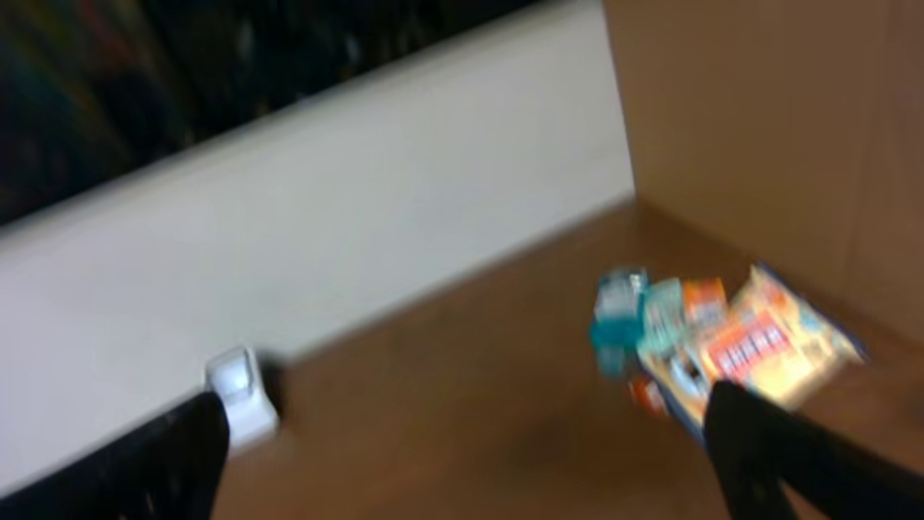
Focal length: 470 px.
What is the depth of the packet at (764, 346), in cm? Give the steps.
True size: about 19.7 cm
Endpoints: (676, 415), (813, 309)
Size in the image = sqrt((813 - 676)^2 + (415 - 309)^2) = 173 px
Depth = focal length * true size / size in the image = 470 * 19.7 / 173 = 53.5 cm
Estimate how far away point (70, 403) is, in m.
0.752
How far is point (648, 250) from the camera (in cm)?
78.7
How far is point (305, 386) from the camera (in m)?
0.778
